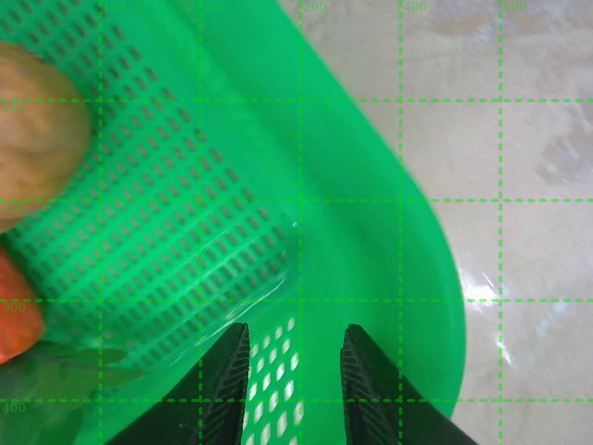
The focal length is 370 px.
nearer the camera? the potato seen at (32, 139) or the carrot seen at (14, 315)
The potato.
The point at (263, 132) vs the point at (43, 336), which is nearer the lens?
The point at (263, 132).
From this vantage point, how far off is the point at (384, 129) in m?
0.166 m.
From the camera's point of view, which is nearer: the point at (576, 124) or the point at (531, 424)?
The point at (576, 124).
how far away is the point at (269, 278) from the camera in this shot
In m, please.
0.177 m.
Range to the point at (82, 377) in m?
0.183 m.
